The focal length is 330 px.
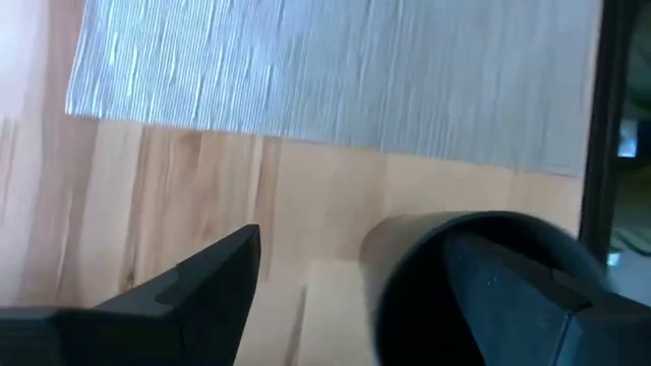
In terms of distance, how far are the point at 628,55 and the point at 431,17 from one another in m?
0.146

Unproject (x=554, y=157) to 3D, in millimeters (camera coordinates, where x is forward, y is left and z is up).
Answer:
(239, -166, 21)

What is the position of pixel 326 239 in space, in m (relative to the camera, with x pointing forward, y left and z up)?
(0.237, 0.001, -0.038)

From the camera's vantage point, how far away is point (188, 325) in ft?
0.203

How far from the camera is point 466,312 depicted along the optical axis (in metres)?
0.092

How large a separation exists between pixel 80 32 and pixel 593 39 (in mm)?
375

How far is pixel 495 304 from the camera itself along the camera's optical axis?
3.10 inches

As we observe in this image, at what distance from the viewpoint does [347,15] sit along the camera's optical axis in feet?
0.781

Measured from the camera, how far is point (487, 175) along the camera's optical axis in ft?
0.782

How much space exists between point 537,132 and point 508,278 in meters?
0.208

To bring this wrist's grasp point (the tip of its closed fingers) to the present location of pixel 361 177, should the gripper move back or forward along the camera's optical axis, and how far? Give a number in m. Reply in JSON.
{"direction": "forward", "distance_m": 0.128}

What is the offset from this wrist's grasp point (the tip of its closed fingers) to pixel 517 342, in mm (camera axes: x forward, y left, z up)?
(-38, -32, -15)

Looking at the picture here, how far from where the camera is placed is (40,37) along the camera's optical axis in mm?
237

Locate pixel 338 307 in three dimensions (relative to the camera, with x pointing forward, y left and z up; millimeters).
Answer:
(236, -7, -87)

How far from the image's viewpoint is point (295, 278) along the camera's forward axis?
0.775ft

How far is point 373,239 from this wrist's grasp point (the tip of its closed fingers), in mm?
114

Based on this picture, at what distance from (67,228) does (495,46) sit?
0.338m

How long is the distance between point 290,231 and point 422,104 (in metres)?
0.132

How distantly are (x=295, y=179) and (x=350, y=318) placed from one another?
4.24 inches

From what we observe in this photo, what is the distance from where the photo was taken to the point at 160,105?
23.7cm

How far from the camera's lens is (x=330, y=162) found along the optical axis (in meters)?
0.237

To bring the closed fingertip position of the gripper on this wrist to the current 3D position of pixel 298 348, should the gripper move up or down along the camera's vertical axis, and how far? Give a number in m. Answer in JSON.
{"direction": "down", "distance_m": 0.098}

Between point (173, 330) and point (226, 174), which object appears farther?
point (226, 174)
